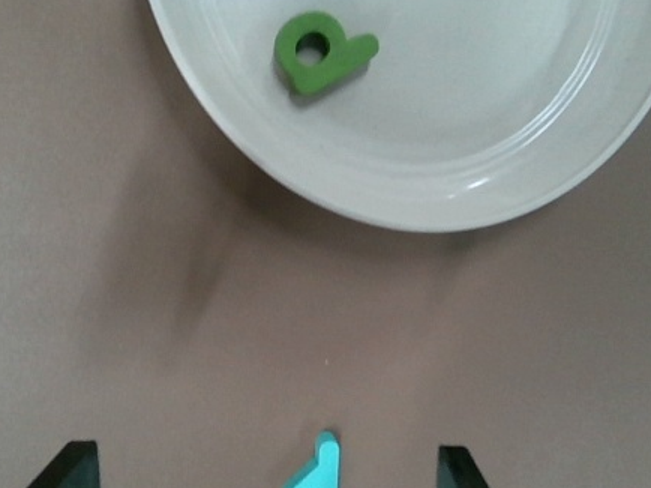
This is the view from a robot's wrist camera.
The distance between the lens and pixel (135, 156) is 19.7 centimetres.
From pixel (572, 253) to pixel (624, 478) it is 12.3 centimetres.
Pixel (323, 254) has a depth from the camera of 22.1 centimetres.
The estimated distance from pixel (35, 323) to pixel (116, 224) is 4.5 centimetres.
